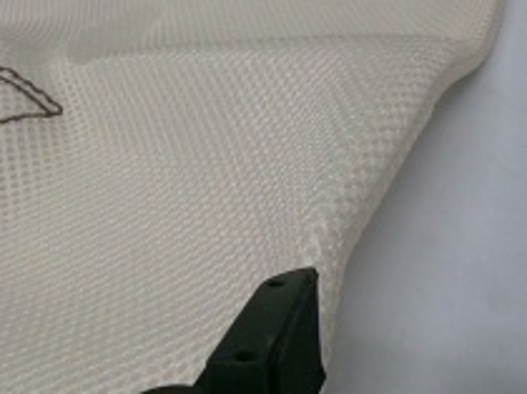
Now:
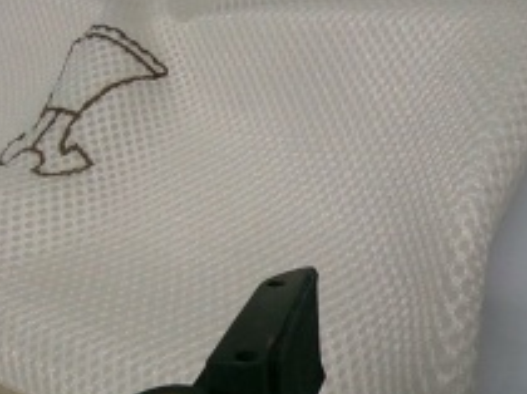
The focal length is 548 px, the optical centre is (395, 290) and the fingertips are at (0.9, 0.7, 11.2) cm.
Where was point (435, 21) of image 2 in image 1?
[312, 58]
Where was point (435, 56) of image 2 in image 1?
[310, 89]
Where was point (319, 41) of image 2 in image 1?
[207, 79]
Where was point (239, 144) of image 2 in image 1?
[127, 176]
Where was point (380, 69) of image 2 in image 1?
[261, 102]
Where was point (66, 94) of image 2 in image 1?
out of view
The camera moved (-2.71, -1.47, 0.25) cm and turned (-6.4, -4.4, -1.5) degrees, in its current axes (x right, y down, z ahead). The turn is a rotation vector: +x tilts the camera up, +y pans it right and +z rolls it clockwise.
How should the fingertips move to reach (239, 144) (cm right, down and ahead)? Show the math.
Same point in image 1: (127, 176)
Lens distortion: small
Without the rotation = (127, 176) rotated by (6.4, 4.4, 1.5) degrees = (174, 109)
Disparity in x = 174 − 239 = -65 px
Pixels from centre = 174 − 395 = -221 px
Depth = (focal length × move right − pixels from centre × move ahead) / disparity = (548 × (-2.71) − (-221) × 0.25) / (-65) = (-1485.08 − (-55.25)) / (-65) = -1429.83 / (-65) = 22.0 cm
Right of the camera = (x − centre x) × depth / focal length = (239 − 395) × 22.0 / 548 = -6.3 cm
Down from the camera = (y − centre y) × depth / focal length = (144 − 290) × 22.0 / 548 = -5.9 cm
From the fingertips = (right, down, depth) − fingertips = (-6.3, -5.9, 22.0) − (0.9, 0.7, 11.2) = (-7.2, -6.6, 10.8) cm
Between the fingers? no
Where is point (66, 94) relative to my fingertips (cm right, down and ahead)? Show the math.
Same point in image 1: out of view, so can't triangulate
Depth by eye ≈ 22.1 cm
Right of the camera ≈ -13.4 cm
Down from the camera ≈ -8.0 cm
From the fingertips = (right, down, depth) − fingertips = (-13.4, -8.0, 22.1) − (0.9, 0.7, 11.2) = (-14.3, -8.7, 10.9) cm
Between the fingers? no
